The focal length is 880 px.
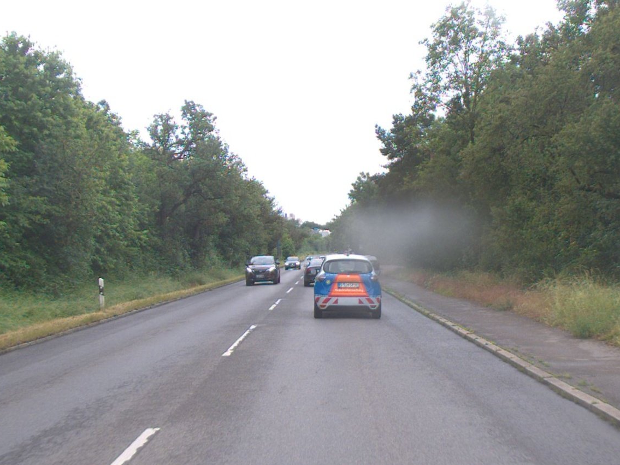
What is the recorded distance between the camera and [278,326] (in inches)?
755

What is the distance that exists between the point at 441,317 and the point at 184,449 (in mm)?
14521

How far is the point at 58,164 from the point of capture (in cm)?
3237

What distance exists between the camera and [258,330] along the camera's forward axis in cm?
1826

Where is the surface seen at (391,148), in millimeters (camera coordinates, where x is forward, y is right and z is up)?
(61270, 5689, 5580)

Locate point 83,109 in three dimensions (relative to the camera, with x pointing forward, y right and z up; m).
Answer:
(42.18, -10.65, 5.51)

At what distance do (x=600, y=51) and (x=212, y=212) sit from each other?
46.7 m

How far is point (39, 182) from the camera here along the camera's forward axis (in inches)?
1226

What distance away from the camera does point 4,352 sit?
53.3 feet

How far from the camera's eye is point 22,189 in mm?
28988

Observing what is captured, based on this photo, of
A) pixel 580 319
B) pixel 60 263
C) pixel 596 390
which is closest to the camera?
pixel 596 390

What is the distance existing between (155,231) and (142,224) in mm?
1153

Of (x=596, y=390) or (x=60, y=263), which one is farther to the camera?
(x=60, y=263)

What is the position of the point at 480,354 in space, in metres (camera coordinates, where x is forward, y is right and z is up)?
(13.89, 2.71, -1.84)

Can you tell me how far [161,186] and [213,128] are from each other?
18.6ft

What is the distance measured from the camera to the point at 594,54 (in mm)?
22226

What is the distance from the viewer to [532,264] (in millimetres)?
26246

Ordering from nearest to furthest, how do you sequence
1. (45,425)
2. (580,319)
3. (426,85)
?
(45,425)
(580,319)
(426,85)

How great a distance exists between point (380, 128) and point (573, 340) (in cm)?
4833

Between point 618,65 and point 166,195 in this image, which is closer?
point 618,65

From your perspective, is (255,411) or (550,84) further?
(550,84)

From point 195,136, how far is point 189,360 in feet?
138

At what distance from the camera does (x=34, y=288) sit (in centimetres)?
3050
